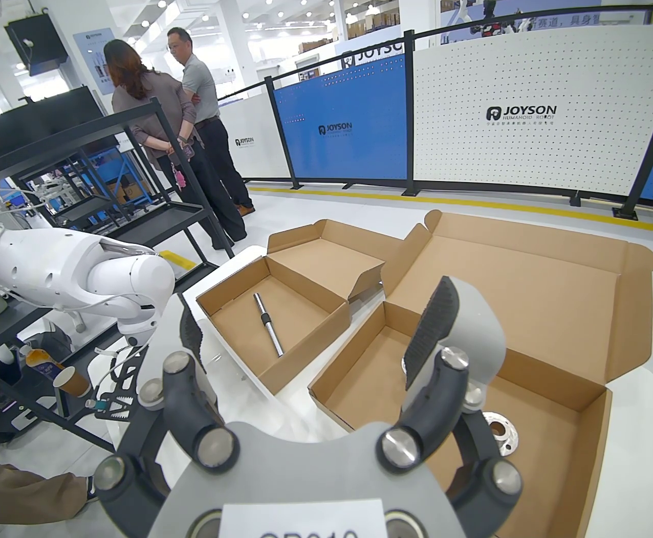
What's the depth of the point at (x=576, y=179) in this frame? 58.5 in
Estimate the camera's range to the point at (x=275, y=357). 18.8 in
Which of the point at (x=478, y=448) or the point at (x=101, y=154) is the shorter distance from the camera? the point at (x=478, y=448)
